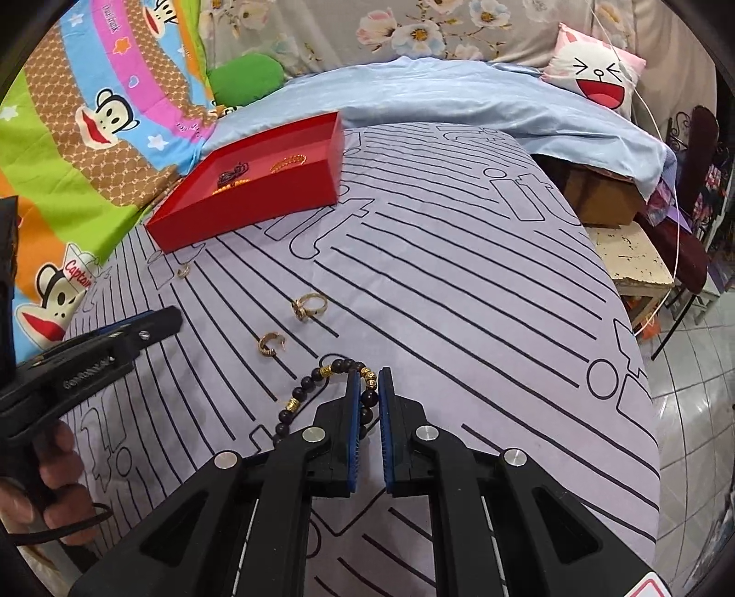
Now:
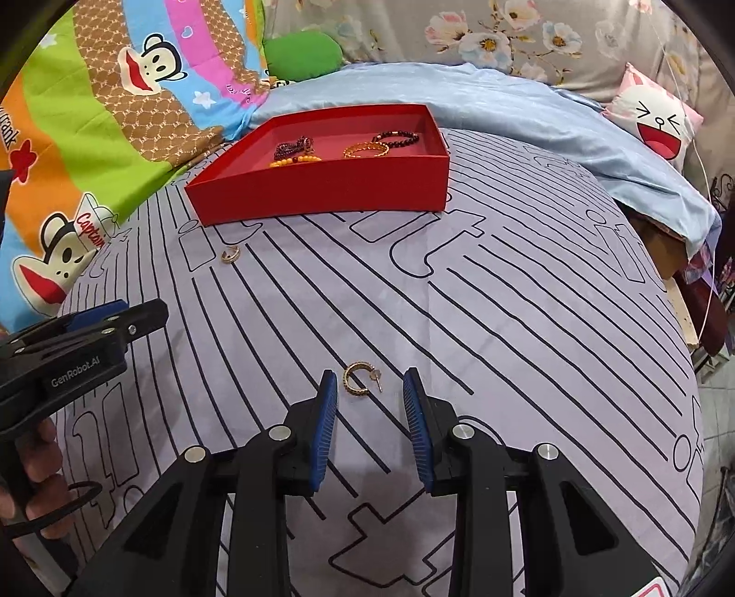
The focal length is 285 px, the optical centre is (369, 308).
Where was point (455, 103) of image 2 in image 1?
[374, 101]
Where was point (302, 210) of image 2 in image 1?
[234, 226]
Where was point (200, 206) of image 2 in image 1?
[160, 238]
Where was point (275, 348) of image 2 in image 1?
[210, 328]
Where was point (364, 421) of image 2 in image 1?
[261, 366]
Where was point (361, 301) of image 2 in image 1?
[265, 285]
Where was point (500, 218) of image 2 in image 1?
[388, 196]
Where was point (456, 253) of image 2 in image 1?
[341, 234]
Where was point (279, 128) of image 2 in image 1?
[221, 159]
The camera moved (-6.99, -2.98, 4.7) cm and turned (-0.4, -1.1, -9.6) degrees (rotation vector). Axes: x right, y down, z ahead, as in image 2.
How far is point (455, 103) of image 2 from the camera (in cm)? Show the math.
Match in image 1: (374, 101)
Lens distortion: too large to triangulate
Estimated depth ≈ 40.8 cm
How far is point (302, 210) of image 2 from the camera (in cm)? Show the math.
Match in image 1: (234, 226)
Lens distortion: too large to triangulate
Estimated depth ≈ 23.3 cm
